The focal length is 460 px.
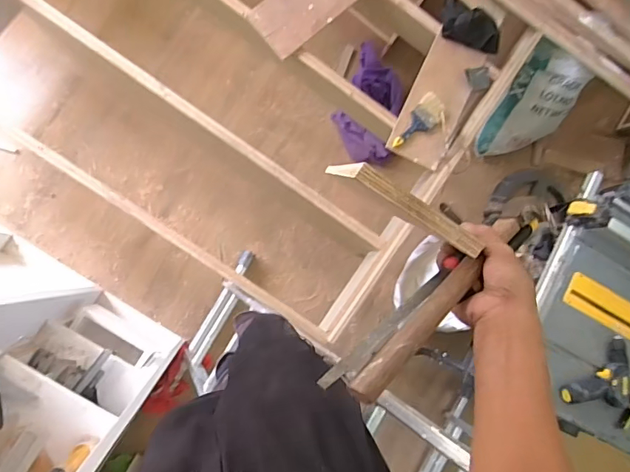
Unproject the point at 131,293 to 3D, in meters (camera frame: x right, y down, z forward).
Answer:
(-0.731, 0.231, 1.824)

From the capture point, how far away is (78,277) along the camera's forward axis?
5.806ft

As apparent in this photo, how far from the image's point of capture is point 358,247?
1.890 meters

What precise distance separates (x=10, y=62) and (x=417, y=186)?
5.268 feet

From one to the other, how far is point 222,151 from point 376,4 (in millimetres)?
805

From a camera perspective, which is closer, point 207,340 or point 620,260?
point 620,260

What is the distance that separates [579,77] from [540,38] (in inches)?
9.34

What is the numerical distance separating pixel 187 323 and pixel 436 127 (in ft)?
3.947

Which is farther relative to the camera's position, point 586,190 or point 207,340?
point 207,340

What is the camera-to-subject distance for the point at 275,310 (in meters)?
1.489

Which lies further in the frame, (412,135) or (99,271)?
(99,271)

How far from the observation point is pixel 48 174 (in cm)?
182.2

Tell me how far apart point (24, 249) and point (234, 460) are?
1593 millimetres

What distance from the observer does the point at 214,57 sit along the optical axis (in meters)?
1.824

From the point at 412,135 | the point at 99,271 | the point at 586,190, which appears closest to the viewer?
the point at 586,190

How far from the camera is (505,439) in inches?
15.11

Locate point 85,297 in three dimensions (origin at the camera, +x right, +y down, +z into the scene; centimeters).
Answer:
(-85.7, 23.0, 170.1)

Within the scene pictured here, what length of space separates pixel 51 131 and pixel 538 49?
6.005 feet

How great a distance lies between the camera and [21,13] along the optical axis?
5.621 feet

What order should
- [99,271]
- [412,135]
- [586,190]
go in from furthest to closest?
[99,271] > [412,135] > [586,190]

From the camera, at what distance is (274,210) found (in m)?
1.859

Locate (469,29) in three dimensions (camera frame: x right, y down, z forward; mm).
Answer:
(509, -680, 1592)

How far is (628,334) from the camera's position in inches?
49.79
